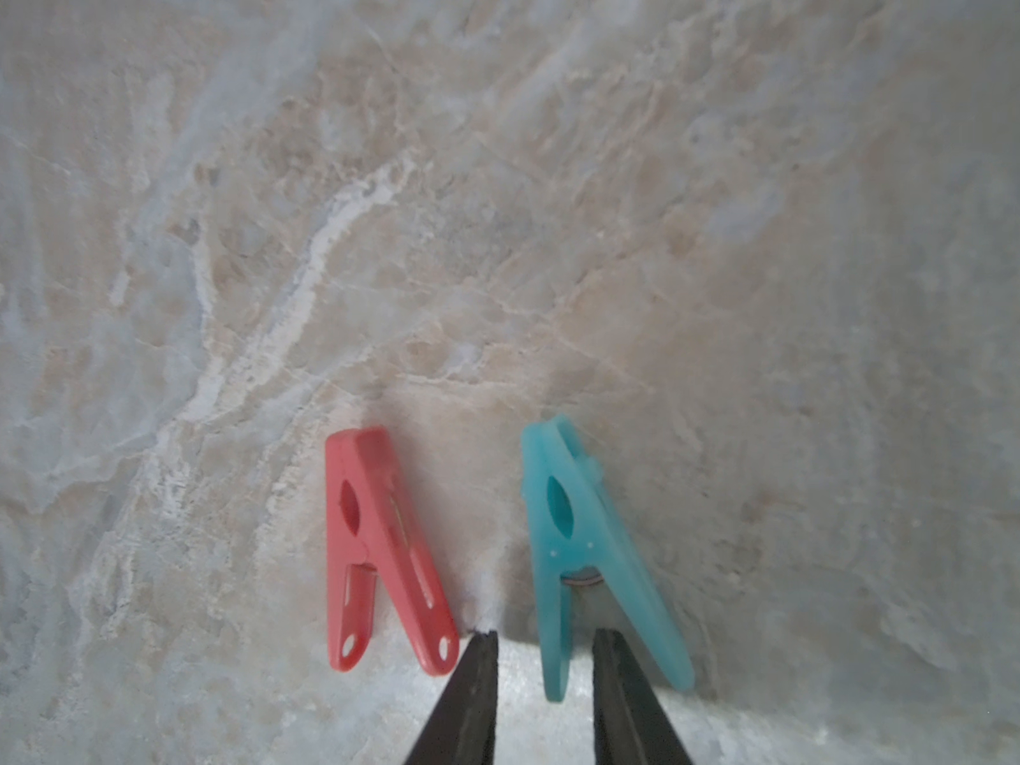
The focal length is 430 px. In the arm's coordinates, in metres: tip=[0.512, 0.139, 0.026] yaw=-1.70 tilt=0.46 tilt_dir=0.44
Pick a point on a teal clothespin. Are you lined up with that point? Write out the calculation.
Teal clothespin: pixel (578, 523)
Spot straight below the gripper: (548, 649)
Error right in the image: about 0.007 m
Error up in the image: about 0.029 m
Image right, in the arm's axes = (cos(yaw), sin(yaw)) = (cos(-1.70), sin(-1.70)) = (-0.129, -0.992)
Image up, in the arm's axes = (-sin(yaw), cos(yaw)) = (0.992, -0.129)
Move = error right * image right + error up * image up = 0.007 * (-0.129, -0.992) + 0.029 * (0.992, -0.129) = (0.028, -0.011) m
New position = tip + move = (0.512, 0.139) + (0.028, -0.011) = (0.540, 0.128) m
Distance to move = sqrt(0.028^2 + (-0.011)^2) = 0.030 m
Lined up (within 0.02 m)? 0.030 >= 0.02, so no
